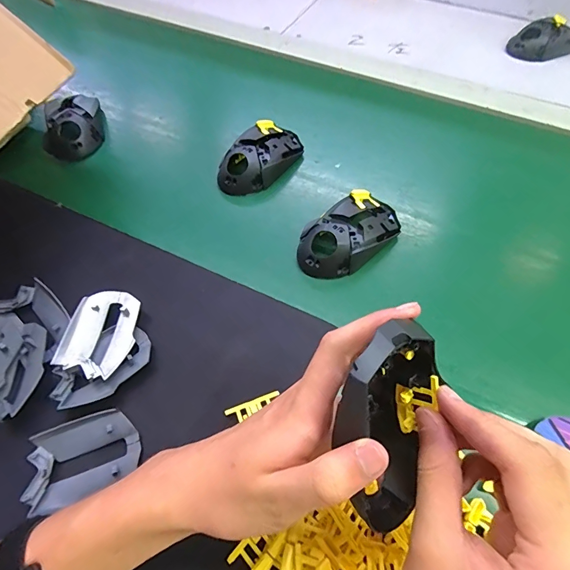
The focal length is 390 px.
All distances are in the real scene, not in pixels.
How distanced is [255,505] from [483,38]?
75.8cm

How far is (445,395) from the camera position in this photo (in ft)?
0.636

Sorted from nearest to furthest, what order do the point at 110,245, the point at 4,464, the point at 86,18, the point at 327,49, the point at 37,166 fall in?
the point at 4,464, the point at 110,245, the point at 37,166, the point at 327,49, the point at 86,18

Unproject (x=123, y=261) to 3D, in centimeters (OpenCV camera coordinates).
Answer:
(-16.6, -2.5, 40.0)

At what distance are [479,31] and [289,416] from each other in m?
0.732

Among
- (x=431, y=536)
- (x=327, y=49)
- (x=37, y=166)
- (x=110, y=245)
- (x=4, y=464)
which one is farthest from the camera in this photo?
(x=327, y=49)

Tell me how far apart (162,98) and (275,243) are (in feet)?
1.159

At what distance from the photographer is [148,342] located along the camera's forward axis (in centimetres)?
34.2

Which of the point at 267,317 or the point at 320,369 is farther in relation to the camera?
the point at 267,317

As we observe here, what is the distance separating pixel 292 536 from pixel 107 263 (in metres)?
0.304

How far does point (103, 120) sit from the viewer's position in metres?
0.546

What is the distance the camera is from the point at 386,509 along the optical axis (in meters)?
0.219

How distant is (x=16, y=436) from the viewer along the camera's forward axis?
31.5 cm

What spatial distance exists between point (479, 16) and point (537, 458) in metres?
0.774

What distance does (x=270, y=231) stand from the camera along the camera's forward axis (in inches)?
17.35

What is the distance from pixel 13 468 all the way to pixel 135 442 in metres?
0.106

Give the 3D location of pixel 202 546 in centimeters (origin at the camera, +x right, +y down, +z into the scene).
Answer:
(-5.6, 17.7, 26.4)

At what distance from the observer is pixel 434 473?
0.186m

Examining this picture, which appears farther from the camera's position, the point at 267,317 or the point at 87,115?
the point at 87,115

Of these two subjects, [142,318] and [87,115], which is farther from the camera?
[87,115]

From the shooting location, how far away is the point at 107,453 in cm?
30.3

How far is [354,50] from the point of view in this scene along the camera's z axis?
0.623 m

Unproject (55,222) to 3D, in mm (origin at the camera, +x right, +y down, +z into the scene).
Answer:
(-252, -69, 427)
